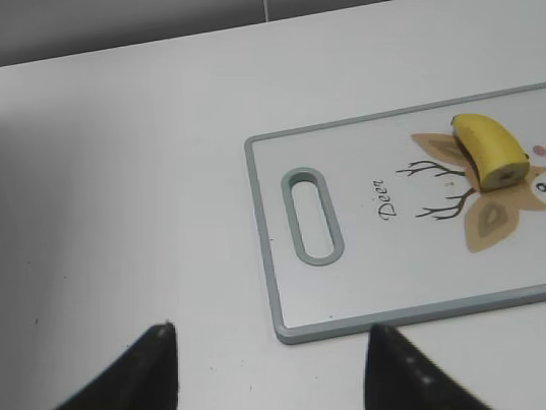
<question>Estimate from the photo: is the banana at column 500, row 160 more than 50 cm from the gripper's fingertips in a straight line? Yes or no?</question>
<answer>no</answer>
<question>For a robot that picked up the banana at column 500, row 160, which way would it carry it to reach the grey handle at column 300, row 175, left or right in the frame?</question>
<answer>left</answer>
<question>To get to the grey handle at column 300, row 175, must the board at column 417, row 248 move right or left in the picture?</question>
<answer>left</answer>
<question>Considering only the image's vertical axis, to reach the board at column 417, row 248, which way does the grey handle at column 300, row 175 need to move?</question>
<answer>down</answer>
